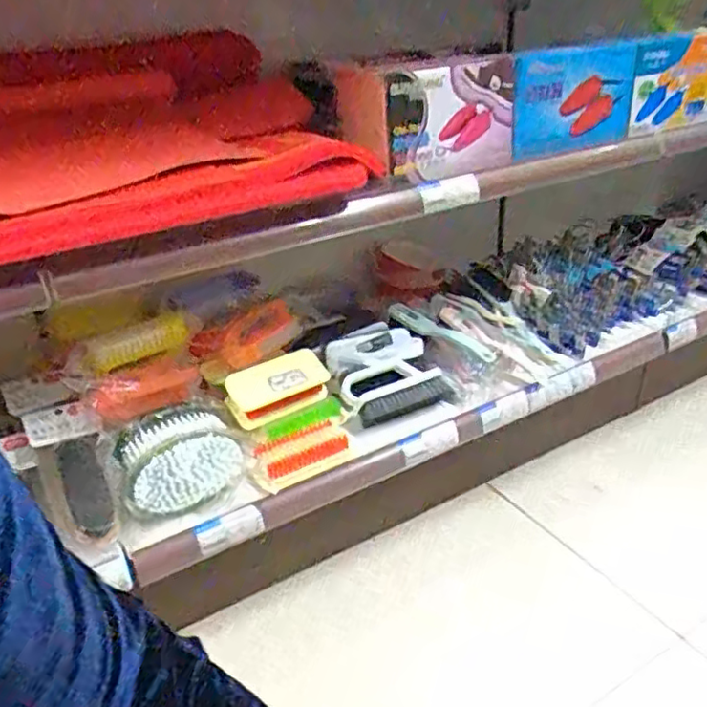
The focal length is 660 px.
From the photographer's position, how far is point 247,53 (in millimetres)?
708

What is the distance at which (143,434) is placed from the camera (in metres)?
0.810

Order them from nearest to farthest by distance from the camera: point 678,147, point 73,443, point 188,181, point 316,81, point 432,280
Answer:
1. point 188,181
2. point 73,443
3. point 316,81
4. point 678,147
5. point 432,280

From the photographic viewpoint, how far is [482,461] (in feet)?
3.331

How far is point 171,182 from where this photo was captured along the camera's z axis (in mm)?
688

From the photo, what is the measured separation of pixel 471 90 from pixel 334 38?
0.196 m

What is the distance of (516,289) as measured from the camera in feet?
3.637

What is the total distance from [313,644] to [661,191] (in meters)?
0.948

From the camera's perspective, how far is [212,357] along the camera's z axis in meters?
0.956

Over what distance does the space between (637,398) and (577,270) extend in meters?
0.253

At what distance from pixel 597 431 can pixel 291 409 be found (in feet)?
1.872

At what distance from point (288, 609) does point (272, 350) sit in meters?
0.370

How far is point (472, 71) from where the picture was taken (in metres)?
0.808

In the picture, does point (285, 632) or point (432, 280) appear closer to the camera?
point (285, 632)

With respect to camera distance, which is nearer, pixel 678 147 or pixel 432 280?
pixel 678 147

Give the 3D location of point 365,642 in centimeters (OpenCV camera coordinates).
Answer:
(1.5, 37.1, 84.0)

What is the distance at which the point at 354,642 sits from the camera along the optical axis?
83.4 centimetres

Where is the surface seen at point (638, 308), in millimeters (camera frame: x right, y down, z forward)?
(494, -79, 1134)

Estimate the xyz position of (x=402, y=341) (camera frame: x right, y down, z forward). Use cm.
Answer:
(7.6, -1.8, 101.3)

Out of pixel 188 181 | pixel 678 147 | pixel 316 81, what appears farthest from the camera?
pixel 678 147

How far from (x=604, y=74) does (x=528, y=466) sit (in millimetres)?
608

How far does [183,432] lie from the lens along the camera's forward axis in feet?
2.656

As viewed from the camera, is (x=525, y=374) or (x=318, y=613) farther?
(x=525, y=374)
